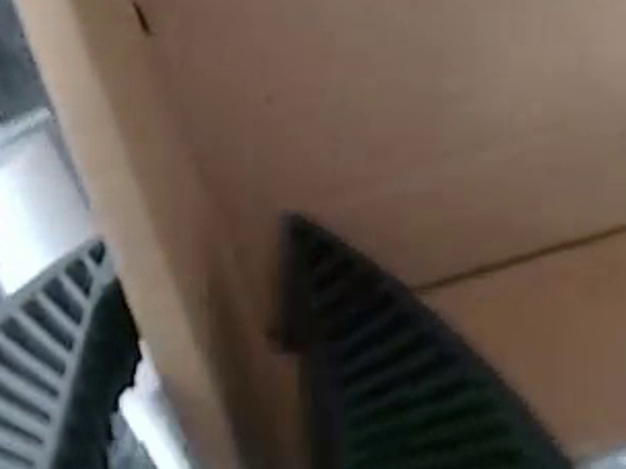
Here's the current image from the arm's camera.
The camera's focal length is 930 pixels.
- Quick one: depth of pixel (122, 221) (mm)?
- 102 mm
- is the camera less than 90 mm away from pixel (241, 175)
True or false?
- false
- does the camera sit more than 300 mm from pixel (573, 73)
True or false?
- false
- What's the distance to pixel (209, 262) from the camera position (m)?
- 0.129 m
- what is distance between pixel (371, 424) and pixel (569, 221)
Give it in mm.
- 67 mm
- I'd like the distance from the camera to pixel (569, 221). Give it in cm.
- 15.0 cm
